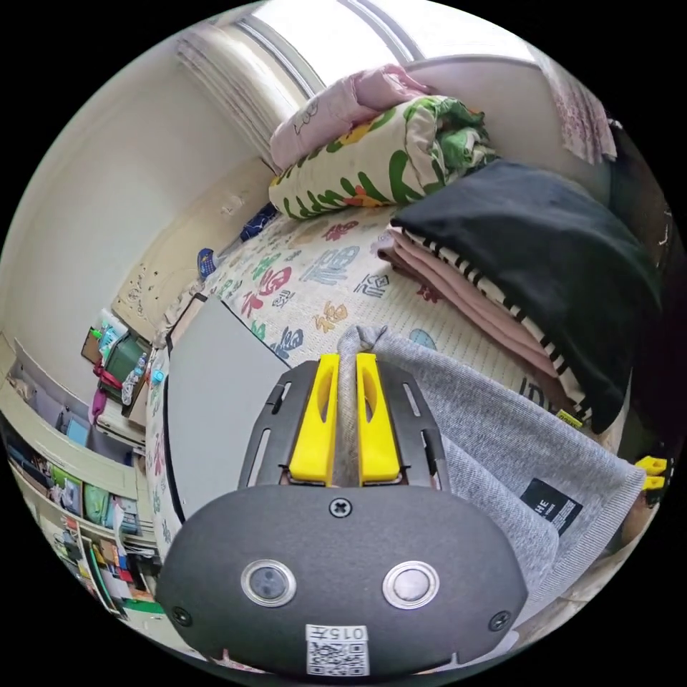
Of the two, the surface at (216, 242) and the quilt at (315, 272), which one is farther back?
The surface at (216, 242), it's more distant.

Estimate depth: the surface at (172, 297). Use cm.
Maybe 218.6 centimeters.

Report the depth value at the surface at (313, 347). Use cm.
The camera is 57.2 centimeters from the surface at (313, 347).

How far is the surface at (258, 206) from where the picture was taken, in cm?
244.9 centimeters or so.

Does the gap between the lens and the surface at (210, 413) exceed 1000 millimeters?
no

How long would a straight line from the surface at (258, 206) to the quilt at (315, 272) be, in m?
They're about 2.759 meters apart.

